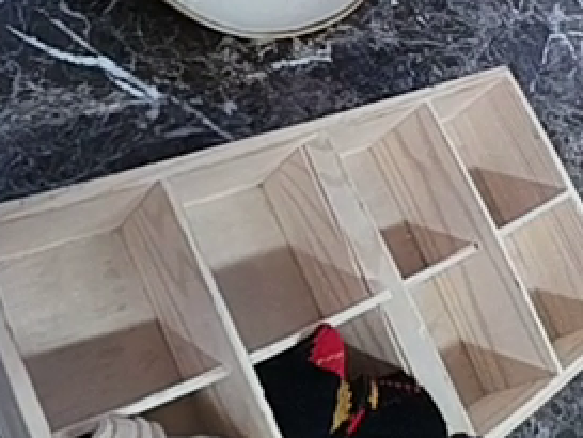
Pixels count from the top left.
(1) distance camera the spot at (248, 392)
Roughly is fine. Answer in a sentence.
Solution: Judging by eye, the spot at (248, 392) is 255 millimeters from the camera.
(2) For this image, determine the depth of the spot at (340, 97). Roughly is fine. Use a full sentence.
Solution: The distance between the camera and the spot at (340, 97) comes out to 403 millimeters.
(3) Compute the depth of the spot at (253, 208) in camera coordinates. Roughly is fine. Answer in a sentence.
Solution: The estimated depth of the spot at (253, 208) from the camera is 342 millimeters.
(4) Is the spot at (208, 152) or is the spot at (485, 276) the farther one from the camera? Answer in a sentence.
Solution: Between the spot at (208, 152) and the spot at (485, 276), the object deeper in the scene is the spot at (485, 276).
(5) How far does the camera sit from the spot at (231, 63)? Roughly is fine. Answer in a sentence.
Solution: Along the camera's viewing axis, the spot at (231, 63) is 373 millimeters out.
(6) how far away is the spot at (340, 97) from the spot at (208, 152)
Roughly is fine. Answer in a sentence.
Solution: distance from the spot at (208, 152) to the spot at (340, 97) is roughly 143 millimeters
